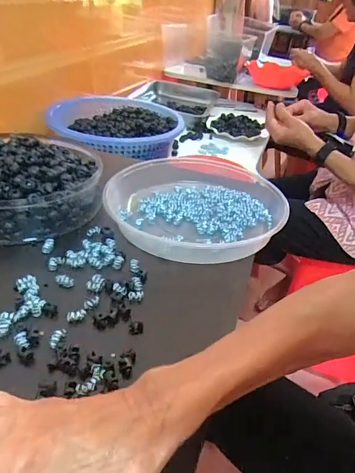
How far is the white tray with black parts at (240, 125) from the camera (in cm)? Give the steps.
Endpoints: (205, 123), (266, 129)
Physical size ≈ 17.9 cm
Size in pixels = √((266 - 205)² + (129 - 123)²) = 61 px
Focal length ≈ 390 px
Depth = focal length · physical size / size in pixels = 390 · 17.9 / 61 = 114.4 cm
